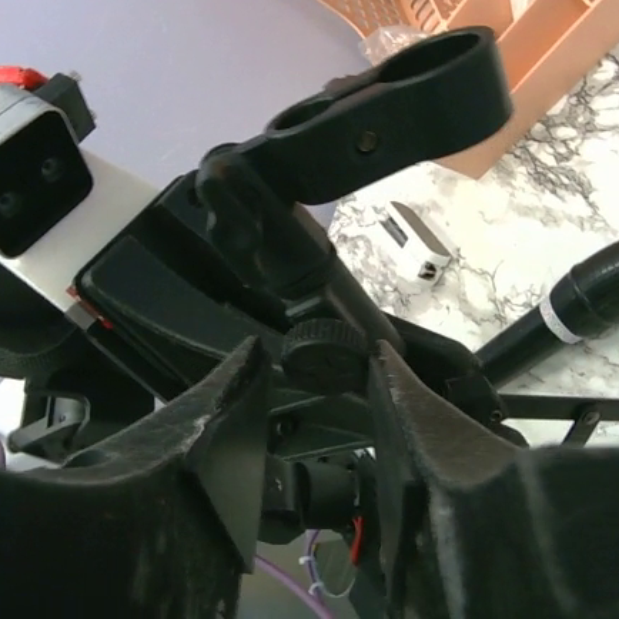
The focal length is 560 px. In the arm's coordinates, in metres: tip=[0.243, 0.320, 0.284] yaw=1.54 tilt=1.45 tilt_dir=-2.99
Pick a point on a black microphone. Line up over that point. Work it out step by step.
Black microphone: pixel (609, 287)
Spot straight below the gripper: (460, 382)
Error right in the picture ≈ -0.041 m (as if seen from straight overhead; perspective puts the point's pixel right of the landing spot)
Error up in the picture ≈ 0.096 m
Picture right, in the arm's axes = (cos(yaw), sin(yaw)) = (cos(1.54), sin(1.54)) = (0.031, 1.000)
Picture up, in the arm's axes = (-sin(yaw), cos(yaw)) = (-1.000, 0.031)
Move = error right × picture right + error up × picture up = -0.041 × (0.031, 1.000) + 0.096 × (-1.000, 0.031) = (-0.097, -0.038) m
Goal = tip + move = (0.243, 0.320) + (-0.097, -0.038) = (0.146, 0.282) m
Length of the move = √((-0.097)² + (-0.038)²) = 0.104 m
Lined up already (within 0.02 m)? 0.104 ≥ 0.02, so no
